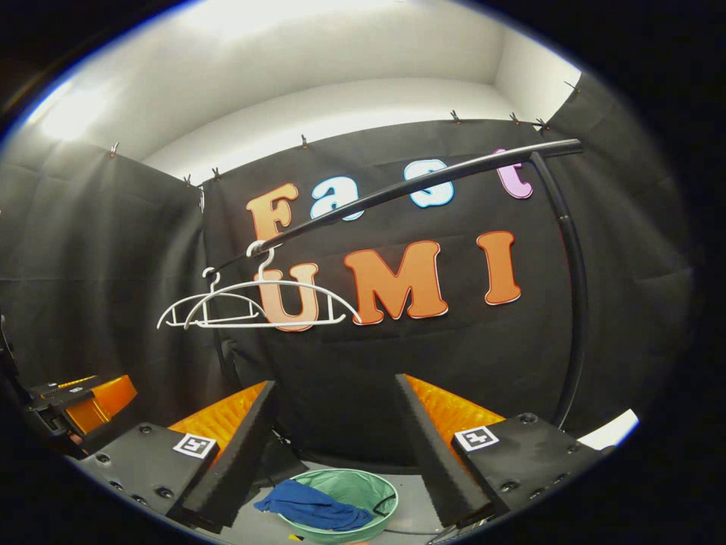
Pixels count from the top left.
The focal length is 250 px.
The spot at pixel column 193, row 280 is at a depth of 98.6 cm.
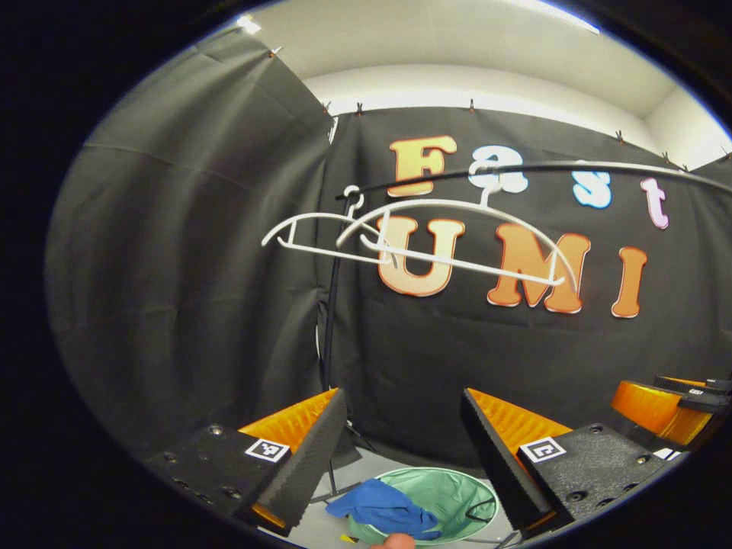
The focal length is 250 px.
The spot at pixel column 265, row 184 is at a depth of 78.7 cm.
